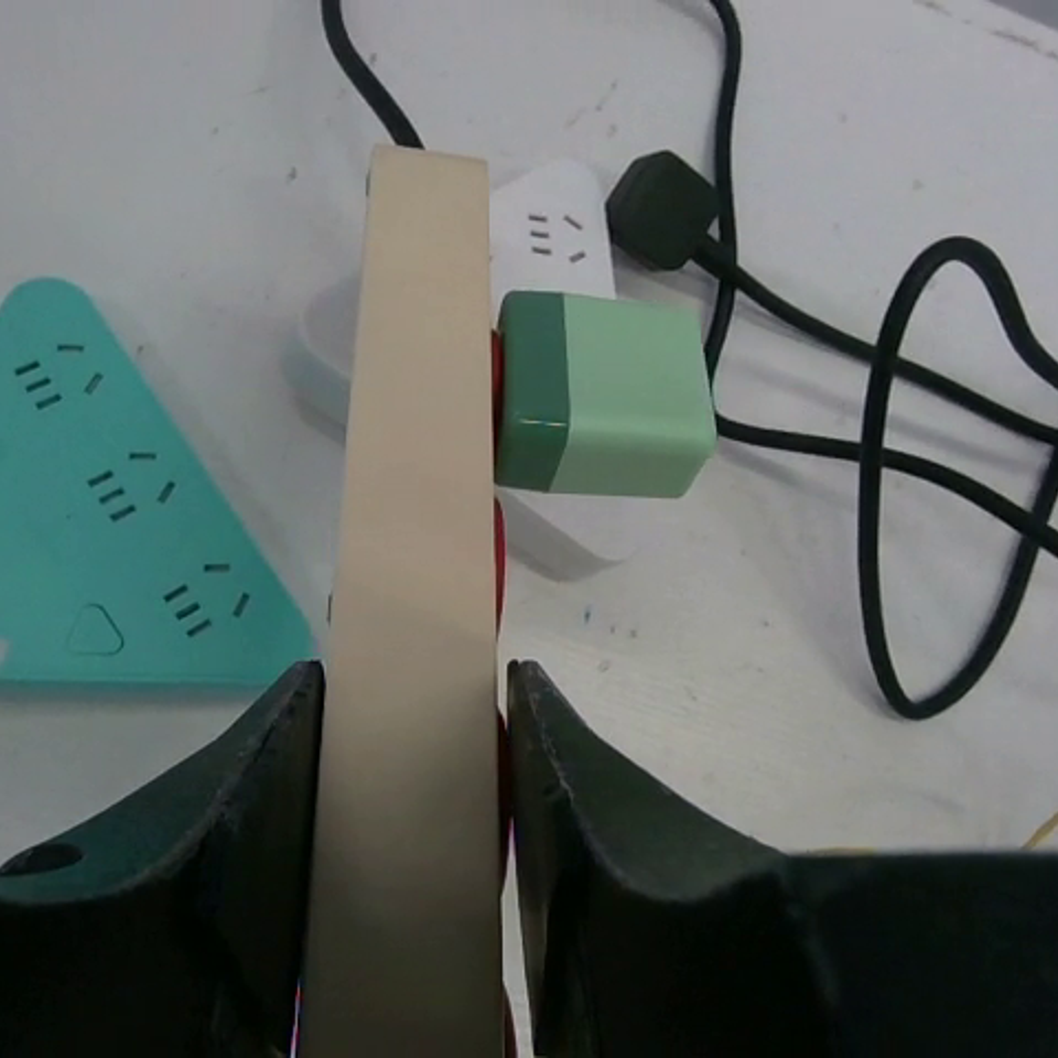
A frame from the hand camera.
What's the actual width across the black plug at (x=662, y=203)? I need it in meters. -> 0.039
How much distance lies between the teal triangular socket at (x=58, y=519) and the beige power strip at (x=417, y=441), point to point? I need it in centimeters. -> 14.1
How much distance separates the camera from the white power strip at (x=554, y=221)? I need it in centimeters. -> 30.3
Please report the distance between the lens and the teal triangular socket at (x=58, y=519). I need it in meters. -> 0.247
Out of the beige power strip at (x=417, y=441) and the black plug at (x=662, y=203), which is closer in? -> beige power strip
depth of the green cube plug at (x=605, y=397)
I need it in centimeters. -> 17.8
